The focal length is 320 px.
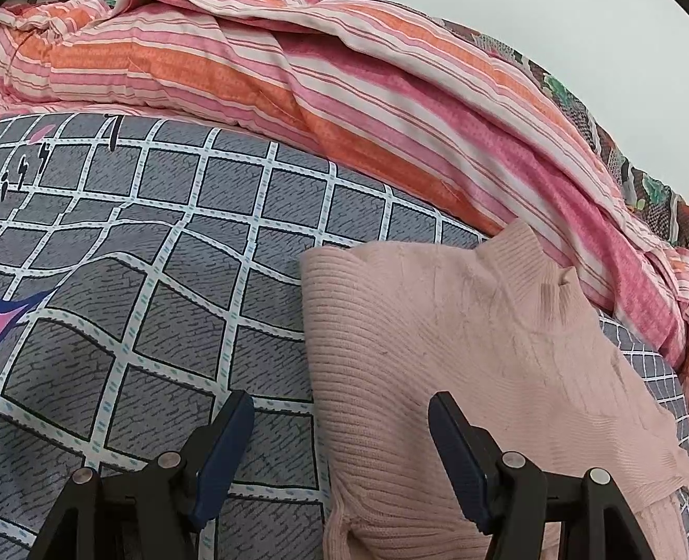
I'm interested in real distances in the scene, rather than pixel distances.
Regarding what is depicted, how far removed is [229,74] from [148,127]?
0.108m

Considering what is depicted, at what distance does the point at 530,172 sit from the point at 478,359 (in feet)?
0.702

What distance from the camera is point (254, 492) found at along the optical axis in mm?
84

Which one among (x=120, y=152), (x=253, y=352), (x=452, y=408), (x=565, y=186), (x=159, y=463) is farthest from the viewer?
(x=565, y=186)

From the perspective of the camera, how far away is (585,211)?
275mm

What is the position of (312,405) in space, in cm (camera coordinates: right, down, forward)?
(-1.3, 5.0, 12.1)

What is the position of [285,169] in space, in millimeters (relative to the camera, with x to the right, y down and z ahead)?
(-37, -72, 196)

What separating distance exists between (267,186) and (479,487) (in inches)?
7.39

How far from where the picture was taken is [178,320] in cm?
12.1

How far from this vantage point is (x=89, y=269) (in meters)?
0.103

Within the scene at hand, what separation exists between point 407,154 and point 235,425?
256 millimetres

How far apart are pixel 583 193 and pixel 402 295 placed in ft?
0.904

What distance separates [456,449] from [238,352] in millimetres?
92

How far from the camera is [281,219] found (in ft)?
0.628

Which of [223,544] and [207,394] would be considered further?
[207,394]

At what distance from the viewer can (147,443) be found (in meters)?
0.080

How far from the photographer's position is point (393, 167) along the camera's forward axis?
275 mm

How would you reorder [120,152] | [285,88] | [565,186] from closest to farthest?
[120,152], [285,88], [565,186]

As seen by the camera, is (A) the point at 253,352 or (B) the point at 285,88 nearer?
(A) the point at 253,352

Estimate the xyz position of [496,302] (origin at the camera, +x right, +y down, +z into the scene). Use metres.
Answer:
(0.106, 0.014, 0.207)

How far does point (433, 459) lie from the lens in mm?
99

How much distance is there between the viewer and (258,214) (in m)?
0.189

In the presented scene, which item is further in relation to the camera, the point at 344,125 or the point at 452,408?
the point at 344,125
